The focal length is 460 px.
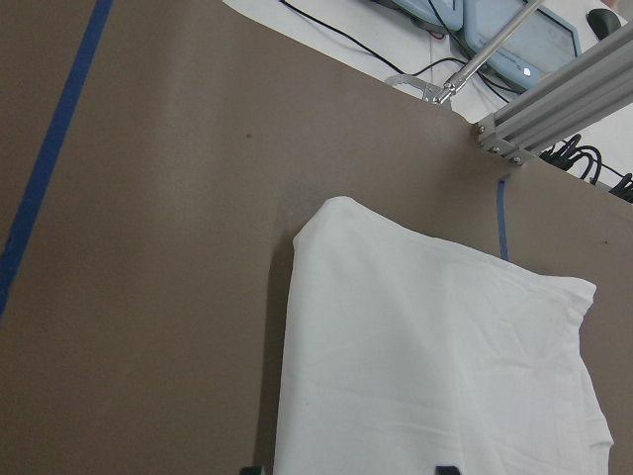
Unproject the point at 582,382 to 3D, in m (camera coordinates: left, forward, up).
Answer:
(-0.262, 0.453, -0.141)

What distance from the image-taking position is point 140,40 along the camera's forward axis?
338 mm

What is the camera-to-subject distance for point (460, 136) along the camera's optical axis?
19.12 inches

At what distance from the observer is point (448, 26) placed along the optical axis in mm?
689

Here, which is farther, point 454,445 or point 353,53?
point 353,53

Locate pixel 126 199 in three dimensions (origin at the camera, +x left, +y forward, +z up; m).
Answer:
(0.122, 0.295, 0.026)

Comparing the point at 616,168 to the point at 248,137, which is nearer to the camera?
the point at 248,137

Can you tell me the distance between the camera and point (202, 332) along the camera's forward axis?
291 mm

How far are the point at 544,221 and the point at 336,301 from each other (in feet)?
0.981

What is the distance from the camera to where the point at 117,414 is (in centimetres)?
25.4

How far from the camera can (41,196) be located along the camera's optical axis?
27.1 centimetres

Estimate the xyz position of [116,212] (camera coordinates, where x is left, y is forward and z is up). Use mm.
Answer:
(126, 290, 18)

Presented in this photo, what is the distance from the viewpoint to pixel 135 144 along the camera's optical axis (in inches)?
12.19

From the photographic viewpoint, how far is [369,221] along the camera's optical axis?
388 millimetres

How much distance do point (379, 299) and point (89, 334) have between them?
20.7 centimetres

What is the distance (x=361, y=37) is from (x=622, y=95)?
34.2 cm

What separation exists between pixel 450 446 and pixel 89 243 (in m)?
0.294

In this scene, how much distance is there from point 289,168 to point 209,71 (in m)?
0.097

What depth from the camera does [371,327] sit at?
0.353 meters

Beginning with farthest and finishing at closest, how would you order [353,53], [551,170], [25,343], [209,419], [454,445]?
[353,53] → [551,170] → [454,445] → [209,419] → [25,343]

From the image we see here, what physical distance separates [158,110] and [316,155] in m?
0.128

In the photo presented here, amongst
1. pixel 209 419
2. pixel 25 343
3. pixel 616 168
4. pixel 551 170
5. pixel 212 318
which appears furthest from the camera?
pixel 616 168

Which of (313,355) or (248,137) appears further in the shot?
(248,137)
